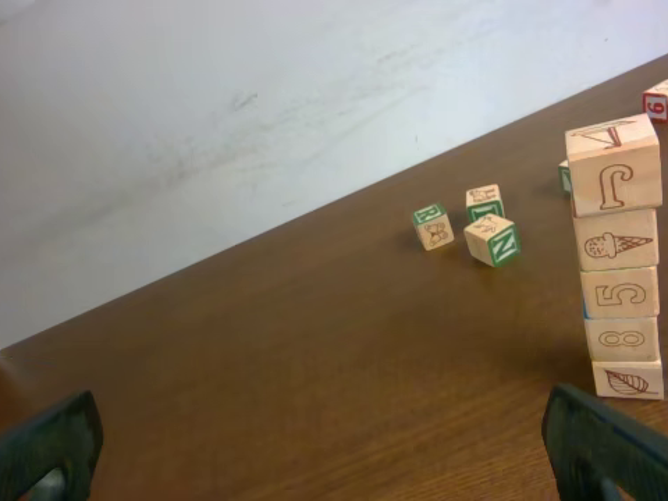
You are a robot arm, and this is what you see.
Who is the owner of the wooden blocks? The owner of the blocks cannot be determined from the photograph.
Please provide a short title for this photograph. Wooden Toy Blocks on a Brown Surface
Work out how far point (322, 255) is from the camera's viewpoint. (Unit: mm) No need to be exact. The estimated depth of point (322, 255) from the camera is 521 mm.
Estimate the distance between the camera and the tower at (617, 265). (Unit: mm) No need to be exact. The depth of the tower at (617, 265) is 205 mm.
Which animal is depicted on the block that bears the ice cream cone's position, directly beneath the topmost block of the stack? The block directly beneath the topmost one depicts an ice cream cone, not an animal.
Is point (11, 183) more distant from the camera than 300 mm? Yes
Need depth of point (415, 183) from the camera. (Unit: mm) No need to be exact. Point (415, 183) is at a depth of 578 mm.
